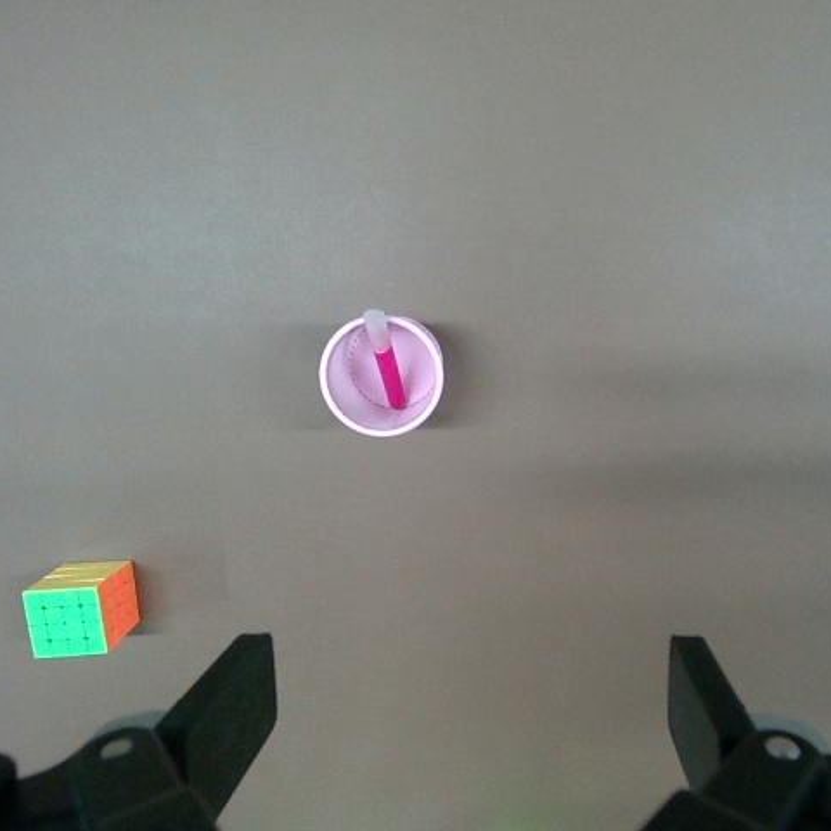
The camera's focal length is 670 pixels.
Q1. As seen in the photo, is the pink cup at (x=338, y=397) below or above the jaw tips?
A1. above

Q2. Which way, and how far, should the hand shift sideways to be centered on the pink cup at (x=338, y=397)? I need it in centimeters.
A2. 12.4 centimeters to the left

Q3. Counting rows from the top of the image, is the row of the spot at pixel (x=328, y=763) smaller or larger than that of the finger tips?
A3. larger

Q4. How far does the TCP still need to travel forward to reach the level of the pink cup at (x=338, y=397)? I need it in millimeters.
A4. 352 millimeters

